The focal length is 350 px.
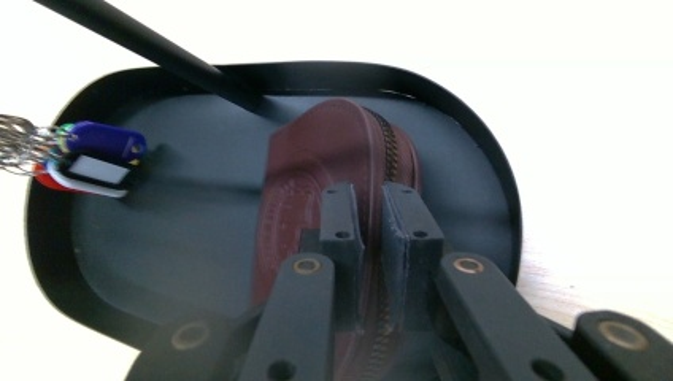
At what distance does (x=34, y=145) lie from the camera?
0.571ft

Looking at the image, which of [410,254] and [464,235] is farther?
[464,235]

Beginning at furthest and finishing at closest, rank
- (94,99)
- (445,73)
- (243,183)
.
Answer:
(94,99)
(243,183)
(445,73)

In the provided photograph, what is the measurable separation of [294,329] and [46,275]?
246mm

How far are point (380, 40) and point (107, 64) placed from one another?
224 millimetres

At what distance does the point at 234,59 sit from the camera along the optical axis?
21.8cm

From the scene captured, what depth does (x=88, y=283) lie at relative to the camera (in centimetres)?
23.6

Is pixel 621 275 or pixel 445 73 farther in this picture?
pixel 445 73

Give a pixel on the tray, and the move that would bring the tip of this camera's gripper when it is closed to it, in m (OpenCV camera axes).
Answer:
(491, 170), offset (0.060, -0.015, 0.040)

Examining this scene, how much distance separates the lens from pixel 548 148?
5.77 inches

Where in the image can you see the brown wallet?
[318, 170]

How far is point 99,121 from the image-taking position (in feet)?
0.808

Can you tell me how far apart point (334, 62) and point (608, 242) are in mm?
135

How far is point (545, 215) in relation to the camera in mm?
144

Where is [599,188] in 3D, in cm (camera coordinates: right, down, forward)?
(10.6, -0.1, 13.8)

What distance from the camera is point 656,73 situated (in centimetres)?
13.6

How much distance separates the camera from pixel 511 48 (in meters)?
0.157

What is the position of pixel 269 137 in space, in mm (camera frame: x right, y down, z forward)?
(-38, -30, 198)

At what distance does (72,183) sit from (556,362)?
23.5 centimetres
